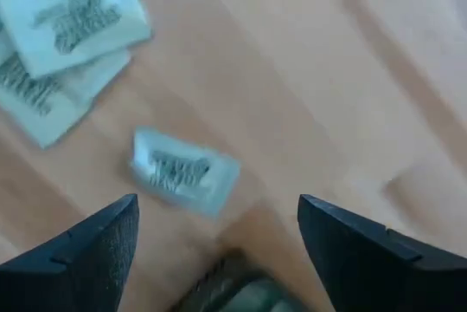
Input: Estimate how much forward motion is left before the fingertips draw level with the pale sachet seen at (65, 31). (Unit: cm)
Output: 5 centimetres
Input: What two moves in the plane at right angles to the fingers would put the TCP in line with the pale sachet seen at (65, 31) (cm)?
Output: Left 7 centimetres / up 6 centimetres
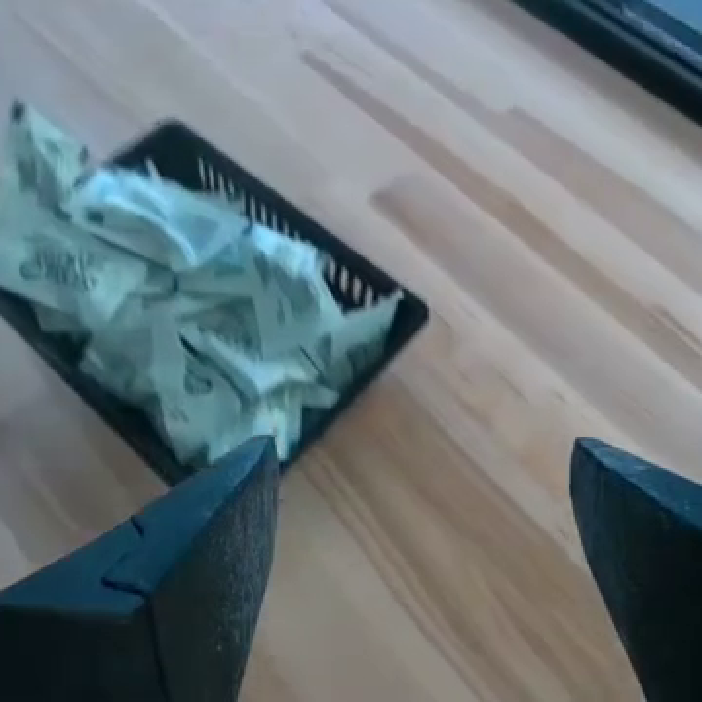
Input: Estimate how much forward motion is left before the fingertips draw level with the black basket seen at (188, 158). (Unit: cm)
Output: 21 centimetres
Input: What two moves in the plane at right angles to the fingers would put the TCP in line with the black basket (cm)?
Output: Left 10 centimetres / up 4 centimetres
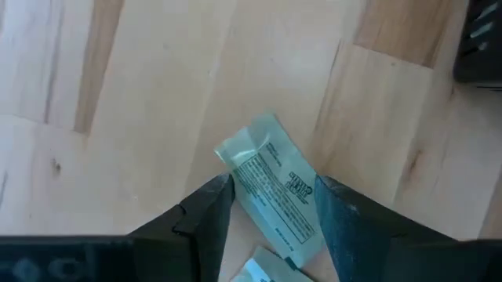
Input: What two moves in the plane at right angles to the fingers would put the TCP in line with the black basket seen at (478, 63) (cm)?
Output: Right 7 centimetres / up 5 centimetres
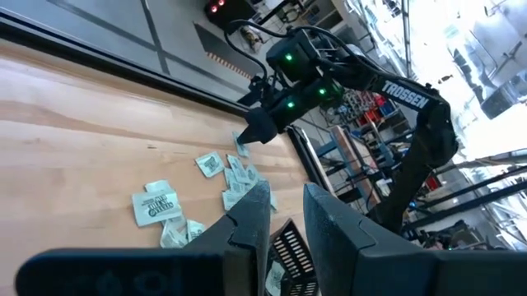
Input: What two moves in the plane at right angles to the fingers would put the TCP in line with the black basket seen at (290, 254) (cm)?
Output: Right 3 centimetres / down 25 centimetres
